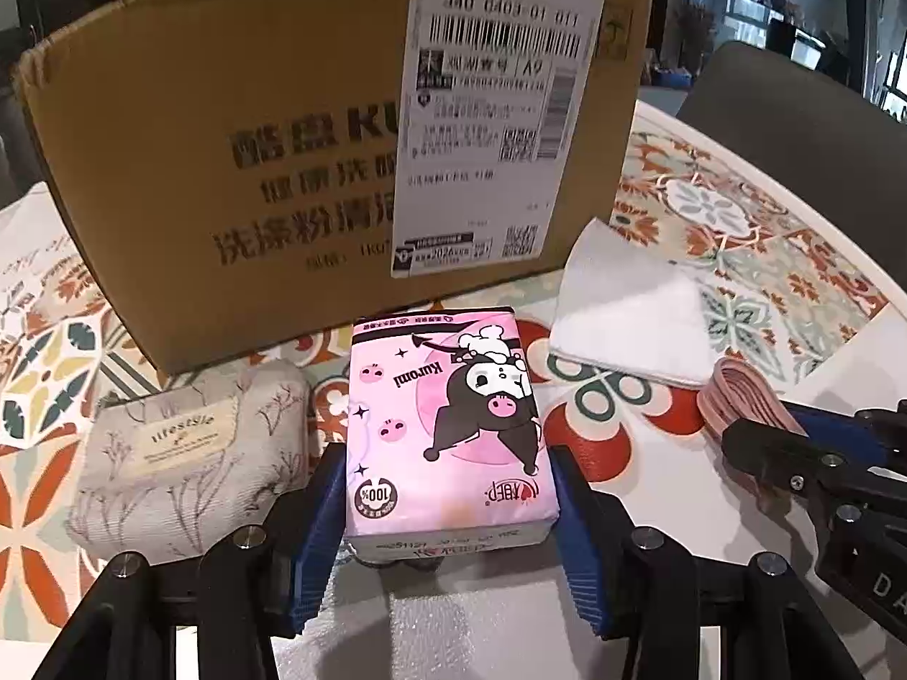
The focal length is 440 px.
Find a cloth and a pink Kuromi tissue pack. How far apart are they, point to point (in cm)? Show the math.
Cloth: at (630, 311), depth ≈ 19.3 cm
Pink Kuromi tissue pack: at (450, 470), depth ≈ 10.3 cm
Offset in the image plane ≈ 9.5 cm
Depth offset = 19.3 - 10.3 = 9.0 cm
Straight-line distance = sqrt(offset in the image plane^2 + depth offset^2) = sqrt(9.5^2 + 9.0^2) = 13.1 cm
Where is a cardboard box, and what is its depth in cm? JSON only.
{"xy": [194, 114], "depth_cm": 10.3}
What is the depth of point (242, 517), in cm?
10.5
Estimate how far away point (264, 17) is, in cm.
9.1
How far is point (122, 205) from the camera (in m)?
0.110
